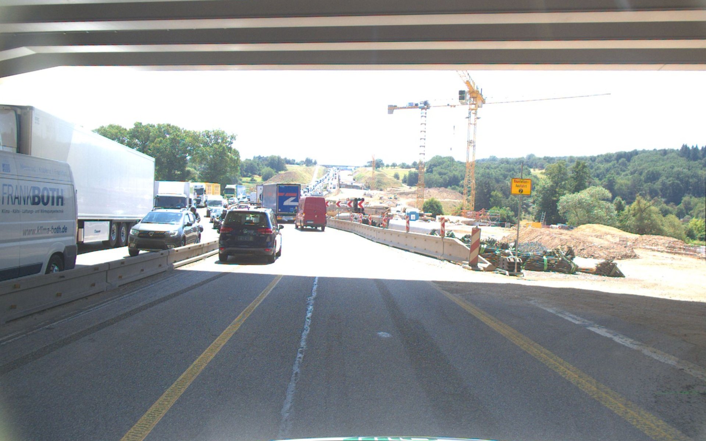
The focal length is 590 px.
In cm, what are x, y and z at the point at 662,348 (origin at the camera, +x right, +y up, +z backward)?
(372, -154, -728)

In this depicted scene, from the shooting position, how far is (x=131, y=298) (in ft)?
34.7

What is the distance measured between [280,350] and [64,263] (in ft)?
22.0

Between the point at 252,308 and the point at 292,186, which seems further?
the point at 292,186

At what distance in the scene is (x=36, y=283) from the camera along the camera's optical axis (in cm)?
871

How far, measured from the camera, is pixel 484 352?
22.6ft

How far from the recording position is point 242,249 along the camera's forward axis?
1759 cm

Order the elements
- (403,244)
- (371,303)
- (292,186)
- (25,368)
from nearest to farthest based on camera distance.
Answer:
1. (25,368)
2. (371,303)
3. (403,244)
4. (292,186)

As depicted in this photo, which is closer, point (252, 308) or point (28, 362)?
point (28, 362)

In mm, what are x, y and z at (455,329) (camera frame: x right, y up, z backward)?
(1339, -1494, -8257)

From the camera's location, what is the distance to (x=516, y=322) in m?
8.86

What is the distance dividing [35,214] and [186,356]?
5598 millimetres

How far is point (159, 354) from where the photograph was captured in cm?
648

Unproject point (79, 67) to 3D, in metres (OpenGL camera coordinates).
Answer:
(-8.70, 4.43, -18.51)

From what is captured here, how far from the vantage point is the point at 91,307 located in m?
9.49

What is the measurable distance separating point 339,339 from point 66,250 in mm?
6820

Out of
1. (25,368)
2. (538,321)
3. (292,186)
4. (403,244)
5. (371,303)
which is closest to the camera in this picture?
(25,368)

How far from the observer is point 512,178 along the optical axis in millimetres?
16973

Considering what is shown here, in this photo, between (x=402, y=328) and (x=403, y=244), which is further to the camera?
(x=403, y=244)

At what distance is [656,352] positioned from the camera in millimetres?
6993

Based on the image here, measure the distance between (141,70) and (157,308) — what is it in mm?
11039

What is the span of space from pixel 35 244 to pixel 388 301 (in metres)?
6.28

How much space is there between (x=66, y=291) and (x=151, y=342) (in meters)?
3.59
